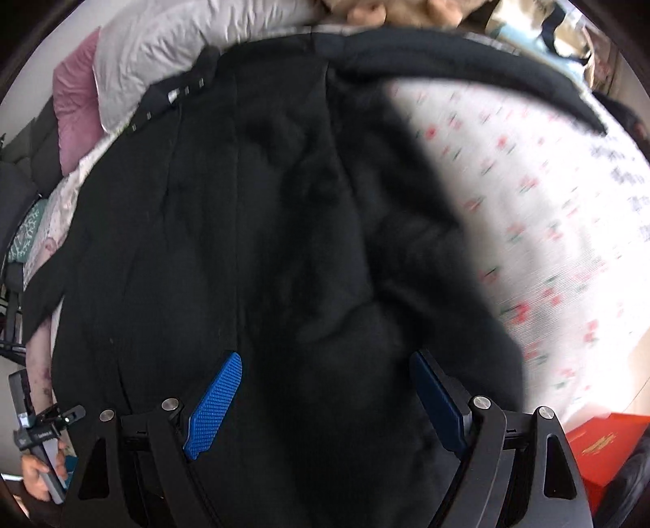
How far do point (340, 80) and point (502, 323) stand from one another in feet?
0.823

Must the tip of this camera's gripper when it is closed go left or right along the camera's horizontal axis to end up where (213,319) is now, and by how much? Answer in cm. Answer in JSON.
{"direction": "left", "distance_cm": 7.9}

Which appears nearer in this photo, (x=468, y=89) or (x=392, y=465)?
(x=392, y=465)

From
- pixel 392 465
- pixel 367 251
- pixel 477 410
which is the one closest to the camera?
pixel 477 410

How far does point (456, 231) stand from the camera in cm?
13.6

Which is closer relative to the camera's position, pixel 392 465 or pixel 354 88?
pixel 392 465

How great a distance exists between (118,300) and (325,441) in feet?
0.733

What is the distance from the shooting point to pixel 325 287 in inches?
5.85

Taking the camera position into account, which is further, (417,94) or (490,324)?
(417,94)

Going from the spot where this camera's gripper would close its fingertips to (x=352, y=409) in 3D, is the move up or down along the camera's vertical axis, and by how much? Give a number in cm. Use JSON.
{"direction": "down", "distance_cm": 3.4}

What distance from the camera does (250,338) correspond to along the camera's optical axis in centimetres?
15.2

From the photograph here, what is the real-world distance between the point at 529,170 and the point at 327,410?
21.3 cm

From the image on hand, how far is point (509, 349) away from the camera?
11.0cm

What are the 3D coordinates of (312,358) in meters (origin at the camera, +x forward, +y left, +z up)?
(0.139, 0.009, -0.044)

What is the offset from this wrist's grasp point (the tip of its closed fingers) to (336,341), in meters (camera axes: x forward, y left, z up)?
(0.010, -0.004, 0.003)

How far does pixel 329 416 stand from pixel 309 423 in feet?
0.042

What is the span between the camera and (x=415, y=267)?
0.140 metres

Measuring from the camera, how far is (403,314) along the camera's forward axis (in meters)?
0.138

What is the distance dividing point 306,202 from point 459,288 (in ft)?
0.372

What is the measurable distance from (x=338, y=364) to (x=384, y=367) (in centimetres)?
2.6

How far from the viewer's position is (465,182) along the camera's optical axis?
14.2 centimetres

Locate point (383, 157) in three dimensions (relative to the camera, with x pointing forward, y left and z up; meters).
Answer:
(0.163, -0.040, 0.089)

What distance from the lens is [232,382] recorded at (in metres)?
0.105

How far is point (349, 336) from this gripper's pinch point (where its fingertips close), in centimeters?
1.6

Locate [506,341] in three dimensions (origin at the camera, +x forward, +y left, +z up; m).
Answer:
(0.112, -0.099, -0.034)

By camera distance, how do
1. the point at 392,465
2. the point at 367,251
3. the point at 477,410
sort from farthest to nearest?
the point at 367,251 > the point at 392,465 > the point at 477,410

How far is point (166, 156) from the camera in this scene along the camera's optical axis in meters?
0.243
